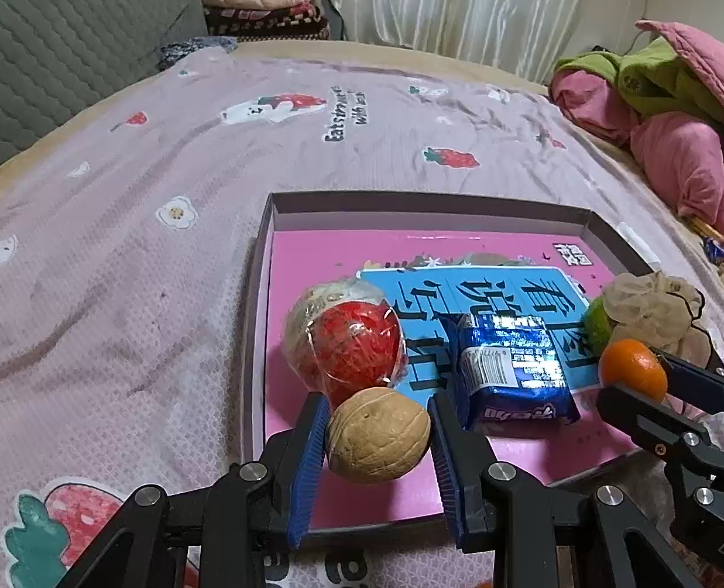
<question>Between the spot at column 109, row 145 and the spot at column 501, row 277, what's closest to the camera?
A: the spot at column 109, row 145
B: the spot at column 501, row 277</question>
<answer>B</answer>
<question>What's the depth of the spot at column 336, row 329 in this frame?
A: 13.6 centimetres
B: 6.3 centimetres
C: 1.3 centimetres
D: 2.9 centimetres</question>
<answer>A</answer>
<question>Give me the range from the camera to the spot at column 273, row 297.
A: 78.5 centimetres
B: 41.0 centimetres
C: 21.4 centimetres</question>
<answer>C</answer>
